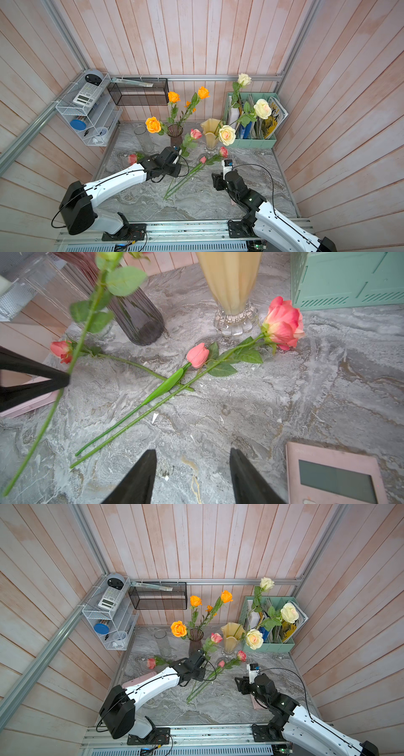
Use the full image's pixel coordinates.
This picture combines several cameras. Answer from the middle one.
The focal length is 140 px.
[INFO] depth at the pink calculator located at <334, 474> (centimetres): 15.2
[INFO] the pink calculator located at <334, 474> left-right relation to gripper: right
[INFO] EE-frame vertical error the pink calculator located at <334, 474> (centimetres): down by 6.9
